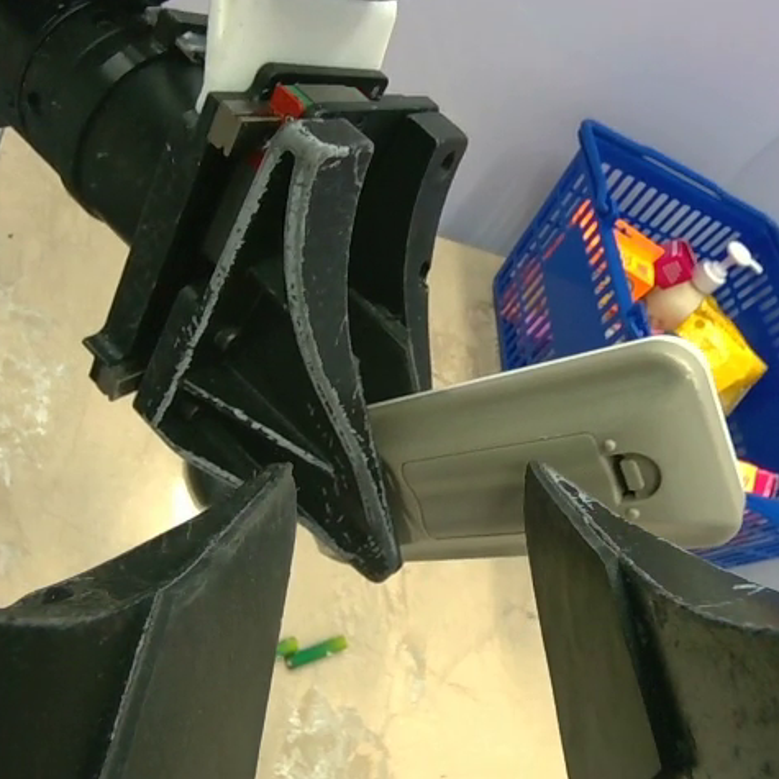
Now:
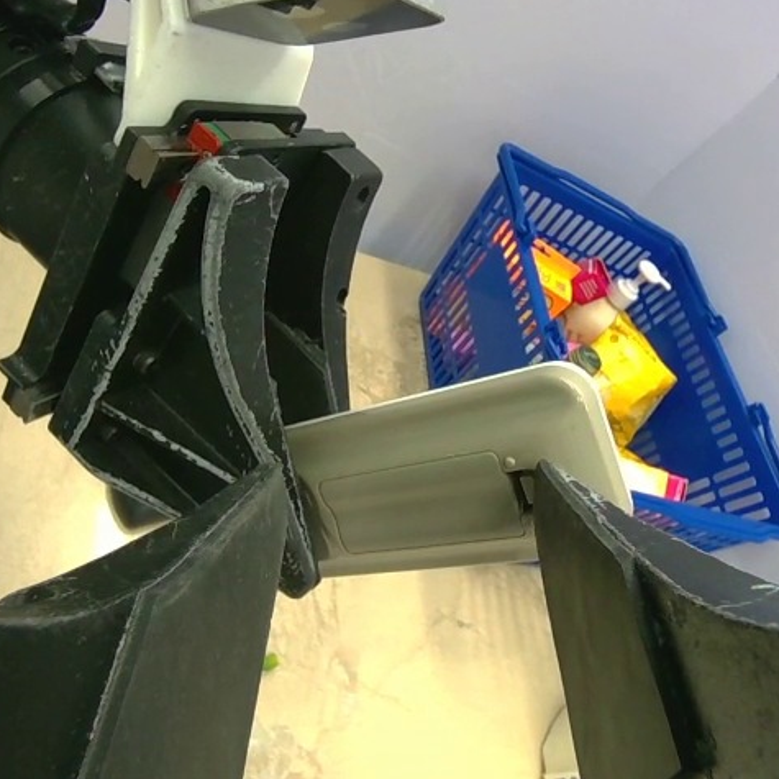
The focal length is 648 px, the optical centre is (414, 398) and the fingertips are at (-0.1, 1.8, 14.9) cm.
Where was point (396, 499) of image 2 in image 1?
[479, 484]
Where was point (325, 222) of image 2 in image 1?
[409, 190]
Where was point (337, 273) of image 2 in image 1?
[419, 245]
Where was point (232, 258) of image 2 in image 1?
[315, 227]
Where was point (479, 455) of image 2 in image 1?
[574, 437]
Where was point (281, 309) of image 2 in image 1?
[362, 283]
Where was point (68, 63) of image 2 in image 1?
[149, 34]
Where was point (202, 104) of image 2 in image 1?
[284, 66]
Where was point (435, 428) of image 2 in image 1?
[525, 409]
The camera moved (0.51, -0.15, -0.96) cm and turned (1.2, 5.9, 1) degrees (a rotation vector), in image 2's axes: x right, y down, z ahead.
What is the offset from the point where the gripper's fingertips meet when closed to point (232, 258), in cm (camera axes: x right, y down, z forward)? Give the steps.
In image 1: (315, 227)
Lens distortion: small
Without the rotation = (315, 227) rotated by (-1.2, -5.9, -1) degrees = (243, 240)
Shift in y = 240 - 258 = -18 px
Pixels from centre = 240 - 398 = -158 px
Depth = (focal length * move down - pixels from centre * move ahead) / shift = (648 * (-0.15) - (-158) * (-0.96)) / (-18) = (-97.2 - 151.68) / (-18) = -248.88 / (-18) = 13.8 cm
Right of the camera = (x - centre x) * depth / focal length = (232 - 414) * 13.8 / 648 = -3.9 cm
Down from the camera = (y - centre y) * depth / focal length = (258 - 398) * 13.8 / 648 = -3.0 cm
From the fingertips = (right, down, depth) - fingertips = (-3.9, -3.0, 13.8) - (-0.1, 1.8, 14.9) = (-3.8, -4.8, -1.1) cm
If I closed now, would that point be between the fingertips? no
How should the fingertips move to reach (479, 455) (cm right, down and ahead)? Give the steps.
In image 1: (574, 437)
Lens distortion: small
Without the rotation = (574, 437) rotated by (-1.2, -5.9, -1) degrees = (506, 448)
Shift in x = 506 - 479 = 27 px
Pixels from centre = 506 - 414 = 92 px
Depth = (focal length * move right - pixels from centre * move ahead) / shift = (648 * 0.51 - 92 * (-0.96)) / 27 = (330.48 - (-88.32)) / 27 = 418.8 / 27 = 15.5 cm
Right of the camera = (x - centre x) * depth / focal length = (479 - 414) * 15.5 / 648 = 1.6 cm
Down from the camera = (y - centre y) * depth / focal length = (455 - 398) * 15.5 / 648 = 1.4 cm
From the fingertips = (right, down, depth) - fingertips = (1.6, 1.4, 15.5) - (-0.1, 1.8, 14.9) = (1.7, -0.4, 0.6) cm
If I closed now, would that point be between the fingertips? maybe
